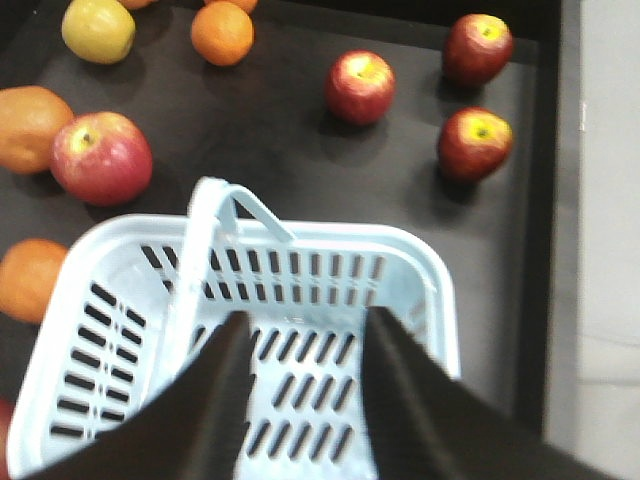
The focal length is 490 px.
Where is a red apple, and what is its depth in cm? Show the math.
Location: (361, 80)
Endpoints: (344, 119), (376, 54)
Apparent size = sqrt((376 - 344)^2 + (119 - 54)^2) = 72 px
Actual size ≈ 7.8 cm
Depth = focal length * actual size / apparent size = 490 * 7.8 / 72 = 53.1 cm
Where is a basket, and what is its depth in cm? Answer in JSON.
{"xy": [147, 285], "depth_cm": 42.7}
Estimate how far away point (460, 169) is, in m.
0.504
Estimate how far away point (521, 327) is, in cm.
47.1
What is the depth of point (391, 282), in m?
0.404
